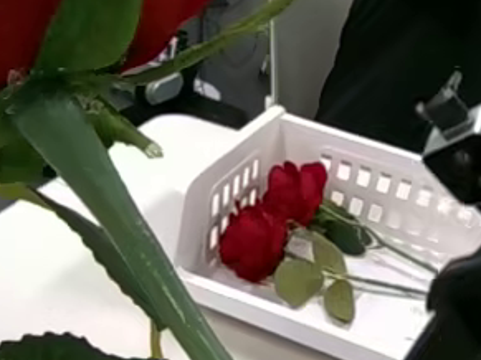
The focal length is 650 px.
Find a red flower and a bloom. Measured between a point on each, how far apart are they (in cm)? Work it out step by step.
Red flower: at (255, 245), depth ≈ 63.2 cm
Bloom: at (290, 194), depth ≈ 69.6 cm
Gap across the image ≈ 5.8 cm
Depth gap = 69.6 - 63.2 = 6.4 cm
Total distance = √(gap across the image² + depth gap²) = √(5.8² + 6.4²) = 8.6 cm
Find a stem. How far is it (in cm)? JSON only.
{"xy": [90, 175], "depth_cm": 8.3}
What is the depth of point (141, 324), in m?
0.581
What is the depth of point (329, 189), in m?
0.791
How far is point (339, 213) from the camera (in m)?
0.742
